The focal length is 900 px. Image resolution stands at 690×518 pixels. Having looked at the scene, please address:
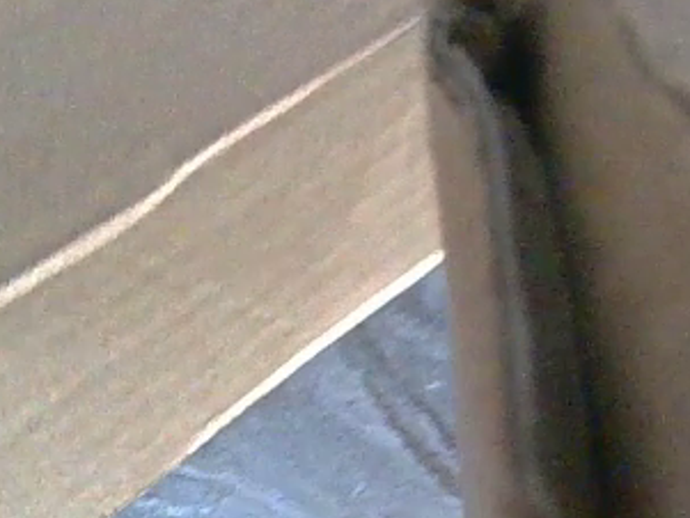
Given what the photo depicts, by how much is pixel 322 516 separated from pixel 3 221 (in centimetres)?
7.2

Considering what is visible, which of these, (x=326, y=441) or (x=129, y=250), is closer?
(x=129, y=250)

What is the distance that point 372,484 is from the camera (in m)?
0.17

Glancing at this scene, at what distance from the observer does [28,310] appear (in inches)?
5.41

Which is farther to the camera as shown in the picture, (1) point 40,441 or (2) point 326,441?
(2) point 326,441

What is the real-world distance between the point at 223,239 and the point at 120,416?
32 mm

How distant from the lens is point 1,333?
137 mm

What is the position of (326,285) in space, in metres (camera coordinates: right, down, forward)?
(-0.003, 0.005, 0.154)

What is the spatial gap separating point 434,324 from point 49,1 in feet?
0.26

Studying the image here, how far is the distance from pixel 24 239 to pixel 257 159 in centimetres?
3.5

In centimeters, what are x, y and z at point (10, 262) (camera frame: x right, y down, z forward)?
(-4.6, 0.1, 13.6)

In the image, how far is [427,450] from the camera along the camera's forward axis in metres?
0.17

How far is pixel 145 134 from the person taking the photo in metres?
0.14

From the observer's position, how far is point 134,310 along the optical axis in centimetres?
14.3

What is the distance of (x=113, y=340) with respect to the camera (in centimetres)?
14.2

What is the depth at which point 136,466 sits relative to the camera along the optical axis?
147mm

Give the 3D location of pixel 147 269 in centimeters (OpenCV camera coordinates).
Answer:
(-2.9, 0.2, 14.3)

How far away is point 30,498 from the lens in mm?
141

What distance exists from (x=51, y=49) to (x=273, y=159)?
0.03 metres

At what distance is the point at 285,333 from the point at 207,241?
0.066 feet
